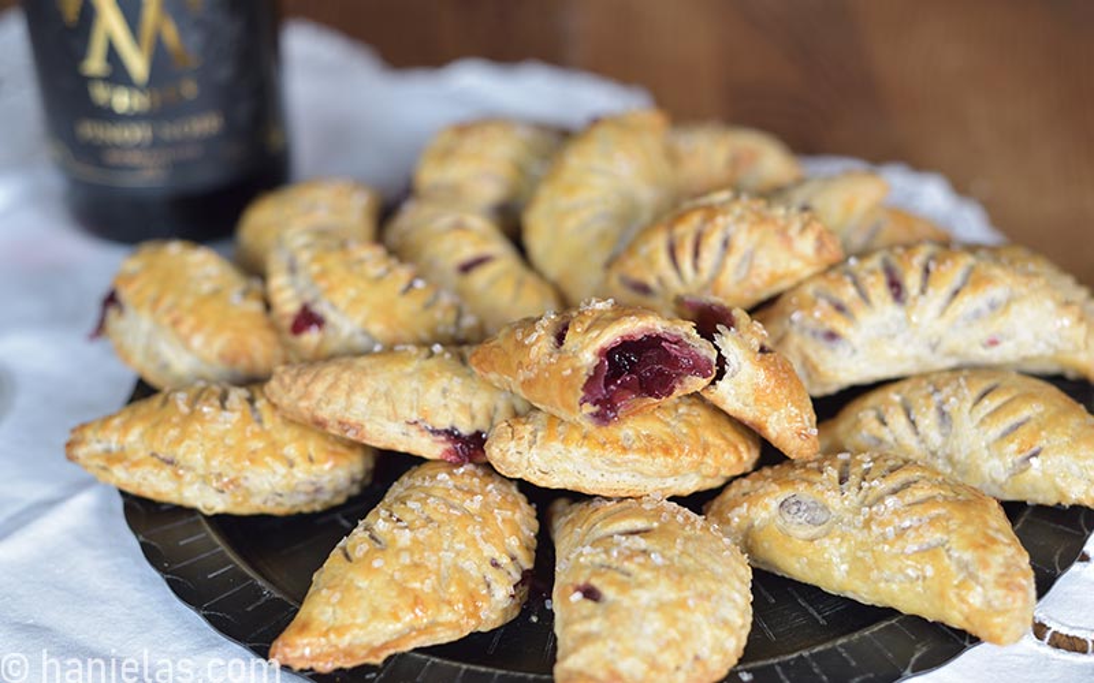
how big is the golden brown hand pie at (885, 538) lengthwise
Answer in a sentence.
I make the golden brown hand pie at (885, 538) about 8.2cm.
The golden brown hand pie at (885, 538) is how far from the camera? Tell me briefly.
Maybe 48.0cm.
How far is the cherry filling at (640, 373) away from the golden brown hand pie at (885, 538)? Tell me briefly.
Approximately 7.5cm.
